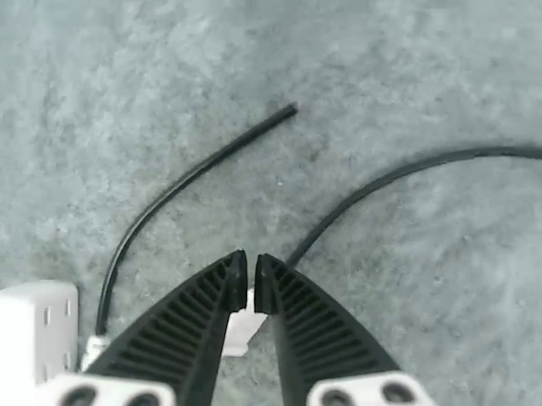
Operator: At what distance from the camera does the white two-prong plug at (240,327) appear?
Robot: about 15.2 cm
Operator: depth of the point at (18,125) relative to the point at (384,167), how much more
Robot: about 3.0 cm
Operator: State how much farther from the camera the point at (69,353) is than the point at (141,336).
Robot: about 7.1 cm
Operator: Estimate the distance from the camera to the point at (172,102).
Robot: about 15.6 cm
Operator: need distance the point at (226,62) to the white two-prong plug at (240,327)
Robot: about 10.5 cm
